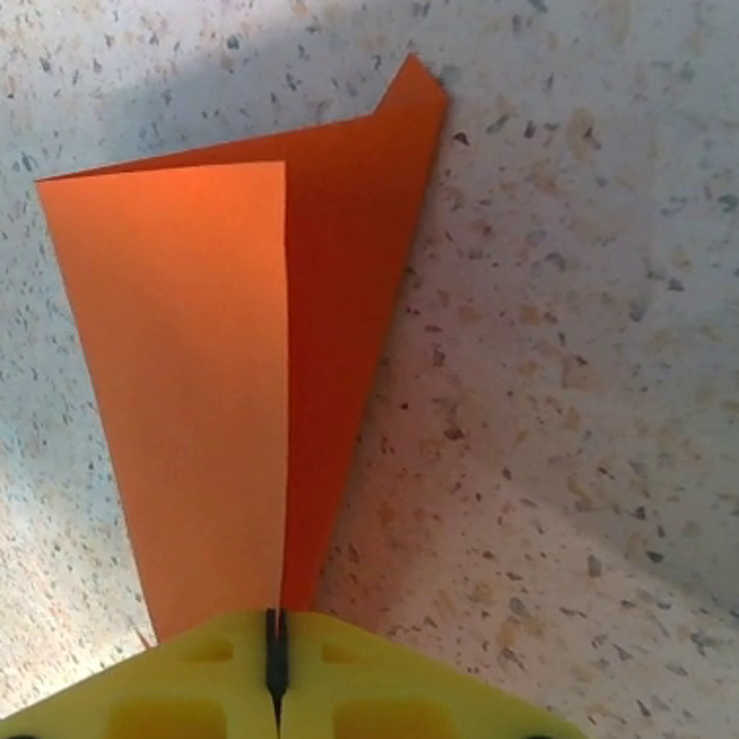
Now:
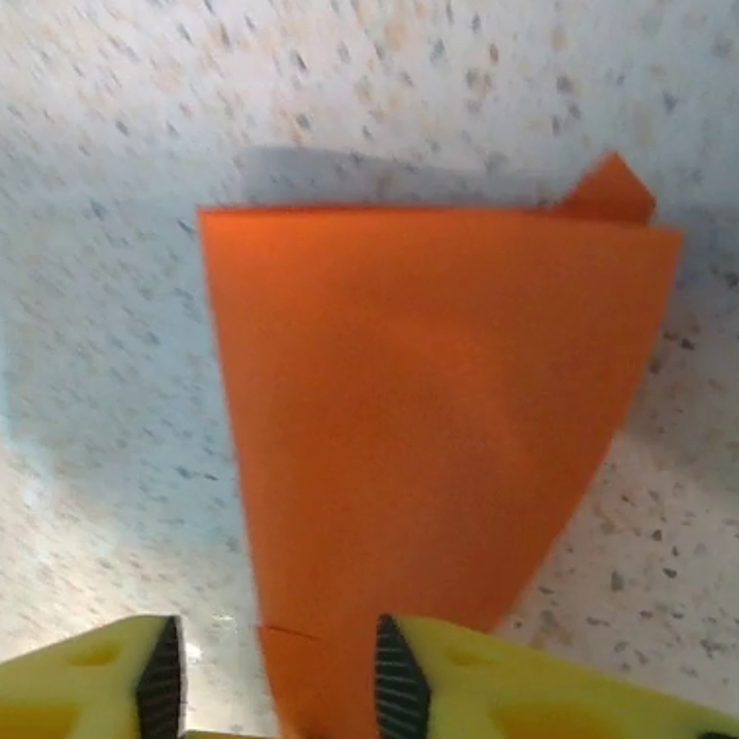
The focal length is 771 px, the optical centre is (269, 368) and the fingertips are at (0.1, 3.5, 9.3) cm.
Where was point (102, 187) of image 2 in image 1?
[31, 135]
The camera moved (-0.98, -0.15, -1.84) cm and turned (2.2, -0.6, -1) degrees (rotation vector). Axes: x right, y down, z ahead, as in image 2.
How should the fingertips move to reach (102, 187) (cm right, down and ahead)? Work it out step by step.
Match in image 1: (31, 135)
Lens distortion: small
With the camera's turn undone = (31, 135) rotated by (-2.2, 0.6, 1) degrees = (46, 164)
Disparity in x = 46 - 102 = -56 px
Pixels from centre = 46 - 269 = -223 px
Depth = (focal length × move right - pixels from centre × move ahead) / disparity = (771 × (-0.98) - (-223) × (-1.84)) / (-56) = (-755.58 - 410.32) / (-56) = -1165.9 / (-56) = 20.8 cm
Right of the camera = (x - centre x) × depth / focal length = (102 - 269) × 20.8 / 771 = -4.5 cm
Down from the camera = (y - centre y) × depth / focal length = (187 - 368) × 20.8 / 771 = -4.9 cm
Offset = (right, down, depth) - fingertips = (-4.5, -4.9, 20.8) - (0.1, 3.5, 9.3) = (-4.6, -8.4, 11.5) cm
Between the fingers? no
